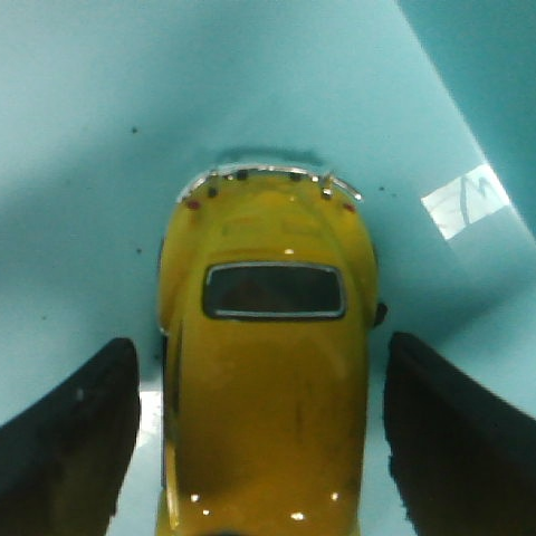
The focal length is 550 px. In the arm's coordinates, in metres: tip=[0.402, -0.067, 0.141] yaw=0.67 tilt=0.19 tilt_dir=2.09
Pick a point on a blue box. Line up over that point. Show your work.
Blue box: at (35, 124)
Where the gripper would land: (256, 402)
Error right in the image ~ -0.050 m
Error up in the image ~ 0.056 m
Image right, in the arm's axes = (cos(yaw), sin(yaw)) = (cos(0.67), sin(0.67)) = (0.784, 0.621)
Image up, in the arm's axes = (-sin(yaw), cos(yaw)) = (-0.621, 0.784)
Move = error right * image right + error up * image up = -0.050 * (0.784, 0.621) + 0.056 * (-0.621, 0.784) = (-0.074, 0.013) m
New position = tip + move = (0.402, -0.067) + (-0.074, 0.013) = (0.328, -0.054) m
Distance to move = sqrt((-0.074)**2 + 0.013**2) = 0.075 m
Lined up before the move (within 0.02 m)? 0.075 >= 0.02, so no
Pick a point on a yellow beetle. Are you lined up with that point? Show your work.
Yellow beetle: at (267, 356)
Where the gripper would land: (256, 402)
Error right in the image ~ 0.000 m
Error up in the image ~ 0.016 m
Image right, in the arm's axes = (cos(yaw), sin(yaw)) = (cos(0.67), sin(0.67)) = (0.784, 0.621)
Image up, in the arm's axes = (-sin(yaw), cos(yaw)) = (-0.621, 0.784)
Move = error right * image right + error up * image up = 0.000 * (0.784, 0.621) + 0.016 * (-0.621, 0.784) = (-0.010, 0.013) m
New position = tip + move = (0.402, -0.067) + (-0.010, 0.013) = (0.392, -0.054) m
Distance to move = sqrt((-0.010)**2 + 0.013**2) = 0.016 m
Lined up (within 0.02 m)? 0.016 < 0.02, so yes
